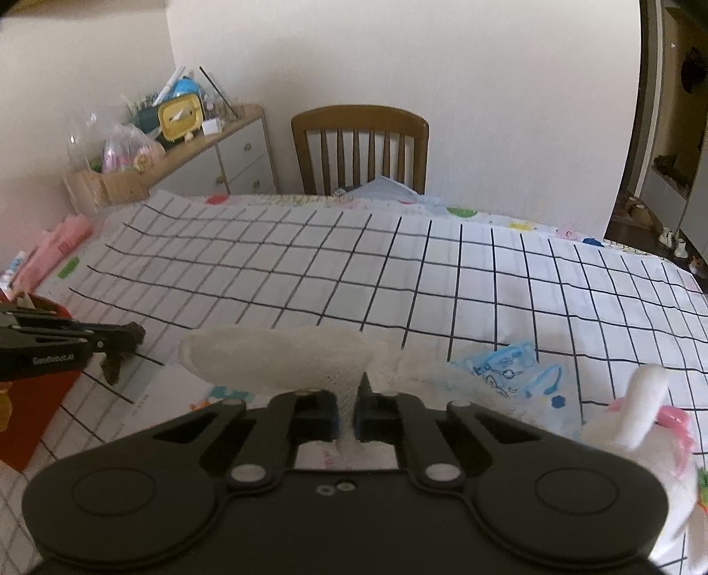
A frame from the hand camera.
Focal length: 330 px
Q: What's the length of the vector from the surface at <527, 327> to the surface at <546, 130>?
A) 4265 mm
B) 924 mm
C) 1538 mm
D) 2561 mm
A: B
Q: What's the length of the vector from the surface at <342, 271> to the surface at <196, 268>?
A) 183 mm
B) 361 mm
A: A
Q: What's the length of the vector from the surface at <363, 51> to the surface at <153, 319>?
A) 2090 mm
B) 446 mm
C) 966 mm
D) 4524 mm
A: C
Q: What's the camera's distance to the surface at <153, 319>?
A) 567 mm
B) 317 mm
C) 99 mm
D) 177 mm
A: B
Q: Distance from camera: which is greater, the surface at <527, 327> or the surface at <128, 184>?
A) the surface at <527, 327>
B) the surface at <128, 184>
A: B
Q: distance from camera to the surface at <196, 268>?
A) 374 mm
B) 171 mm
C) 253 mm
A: A
